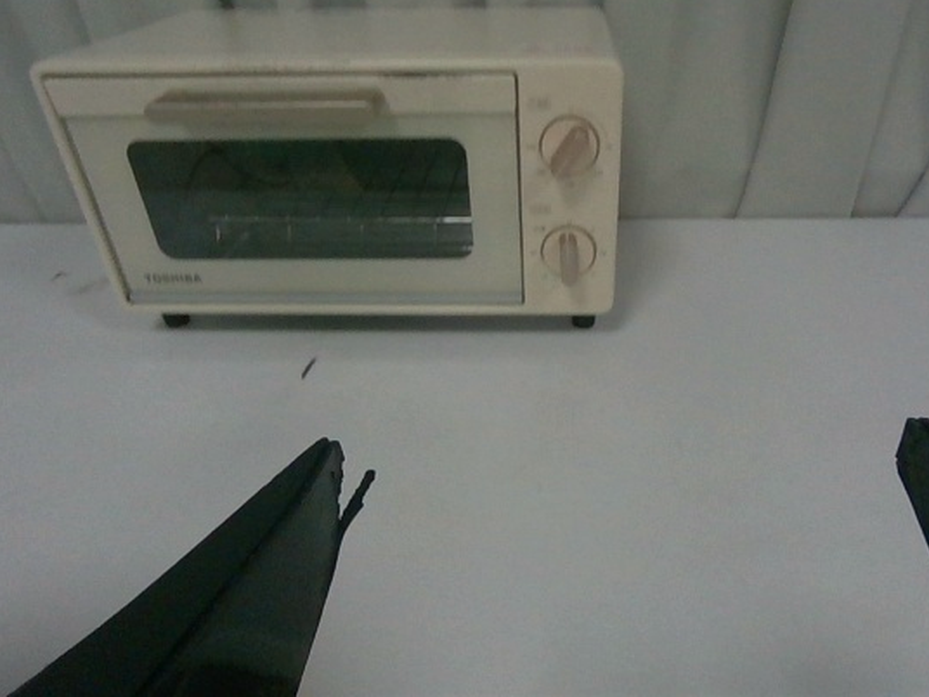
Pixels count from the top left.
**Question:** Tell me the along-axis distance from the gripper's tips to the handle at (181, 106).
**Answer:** approx. 0.345 metres

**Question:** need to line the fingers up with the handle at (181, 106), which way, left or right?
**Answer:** left

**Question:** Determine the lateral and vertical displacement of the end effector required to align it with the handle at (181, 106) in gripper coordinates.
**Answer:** left by 0.229 metres / down by 0.044 metres

